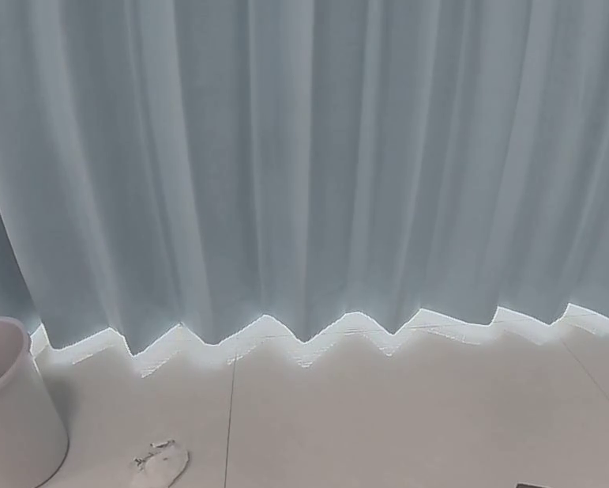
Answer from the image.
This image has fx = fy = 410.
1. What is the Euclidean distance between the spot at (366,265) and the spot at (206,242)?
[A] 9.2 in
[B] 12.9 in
B
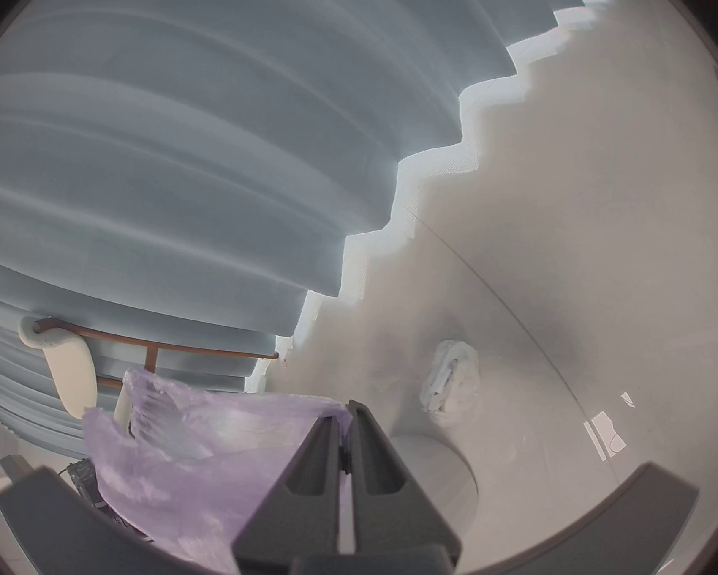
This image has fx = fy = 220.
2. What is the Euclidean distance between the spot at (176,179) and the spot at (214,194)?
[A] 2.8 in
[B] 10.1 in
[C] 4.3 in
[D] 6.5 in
A
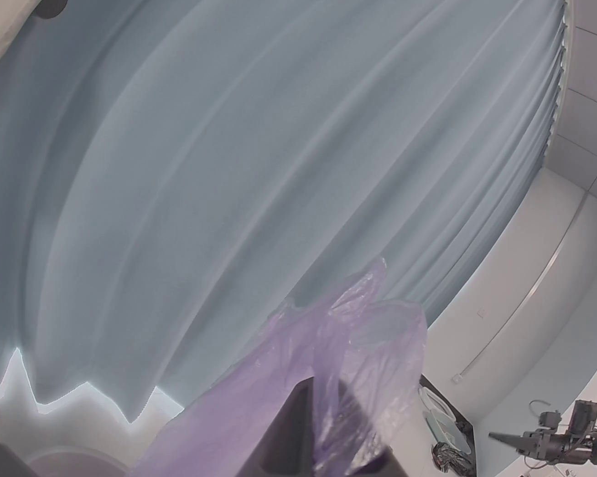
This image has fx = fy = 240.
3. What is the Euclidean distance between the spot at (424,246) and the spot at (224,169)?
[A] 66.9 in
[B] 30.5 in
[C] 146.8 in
B
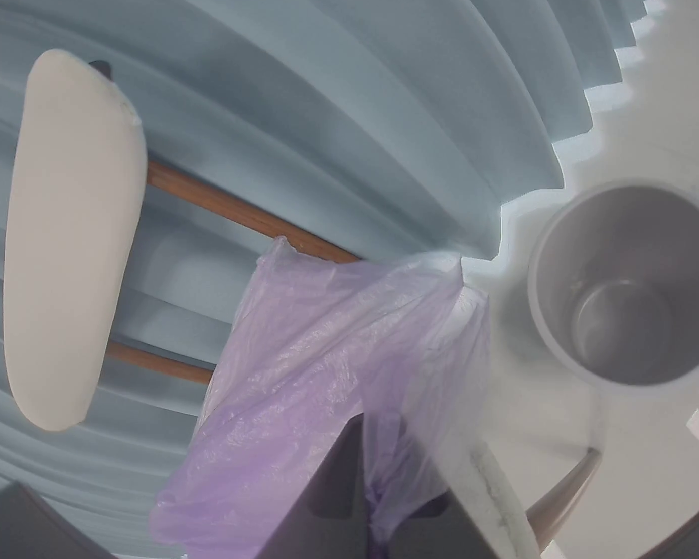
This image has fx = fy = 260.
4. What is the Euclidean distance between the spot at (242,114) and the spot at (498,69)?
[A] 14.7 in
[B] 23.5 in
A
